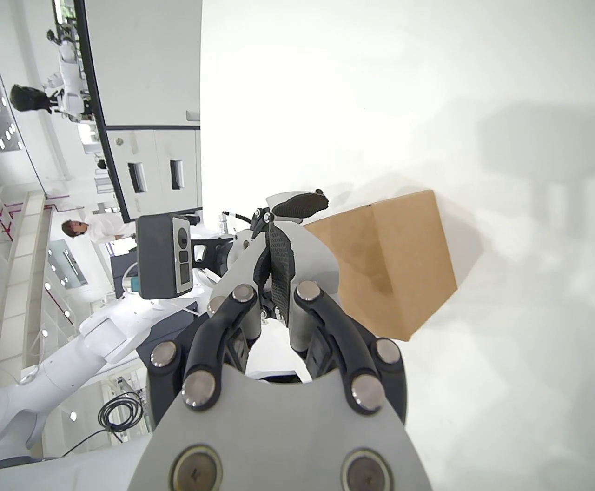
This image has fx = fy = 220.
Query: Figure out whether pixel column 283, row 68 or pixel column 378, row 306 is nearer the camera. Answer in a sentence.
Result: The nearer to the camera, of pixel column 378, row 306 and pixel column 283, row 68, is pixel column 378, row 306.
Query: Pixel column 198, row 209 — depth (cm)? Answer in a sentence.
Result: The range from the camera to pixel column 198, row 209 is 100.7 cm.
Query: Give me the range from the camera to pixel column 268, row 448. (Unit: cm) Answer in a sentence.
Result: From where the picture was taken, pixel column 268, row 448 is about 4.8 cm away.
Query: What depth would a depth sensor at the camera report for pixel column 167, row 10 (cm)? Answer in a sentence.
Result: Pixel column 167, row 10 has a depth from the camera of 53.0 cm.
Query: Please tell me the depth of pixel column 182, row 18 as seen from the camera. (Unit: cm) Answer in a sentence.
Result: The range from the camera to pixel column 182, row 18 is 55.6 cm.
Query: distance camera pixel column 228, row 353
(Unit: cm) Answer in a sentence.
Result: In camera coordinates, pixel column 228, row 353 has a depth of 7.0 cm.
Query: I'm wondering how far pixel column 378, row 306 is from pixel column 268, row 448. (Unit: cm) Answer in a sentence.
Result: The actual distance between pixel column 268, row 448 and pixel column 378, row 306 is close to 10.5 cm.
